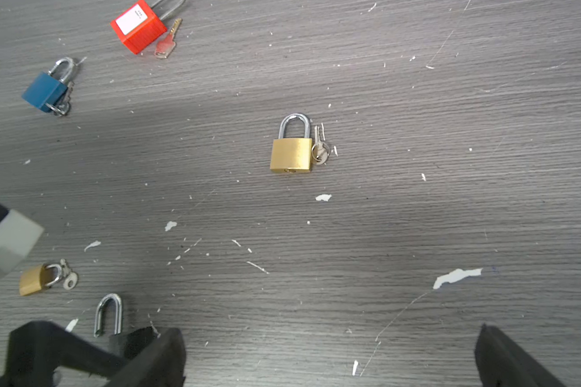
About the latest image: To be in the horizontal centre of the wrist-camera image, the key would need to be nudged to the right.
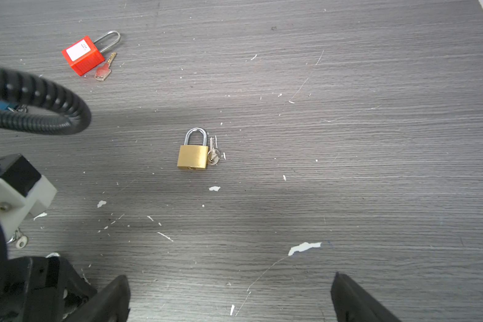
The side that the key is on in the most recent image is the left.
